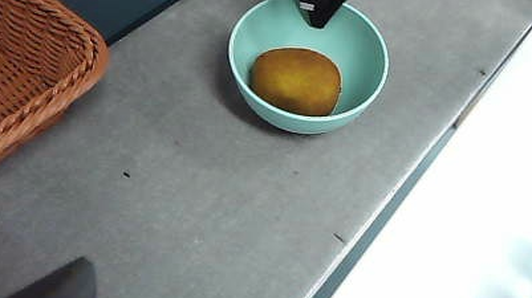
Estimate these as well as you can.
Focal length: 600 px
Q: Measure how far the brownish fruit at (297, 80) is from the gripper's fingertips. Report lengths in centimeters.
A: The gap from the gripper tips to the brownish fruit at (297, 80) is around 34.0 cm.
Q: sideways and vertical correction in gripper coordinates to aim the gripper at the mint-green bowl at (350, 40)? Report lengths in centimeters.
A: The sideways and vertical offset from the gripper's axis to the mint-green bowl at (350, 40) is 2.4 cm to the right and 3.7 cm down.
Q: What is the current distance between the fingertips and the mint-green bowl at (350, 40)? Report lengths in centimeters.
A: From the fingertips, the distance to the mint-green bowl at (350, 40) comes to 39.4 cm.
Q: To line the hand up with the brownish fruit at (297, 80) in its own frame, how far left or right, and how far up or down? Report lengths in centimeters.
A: The alignment correction needed for the brownish fruit at (297, 80) in the tool frame is 1.8 cm to the left and 5.6 cm down.
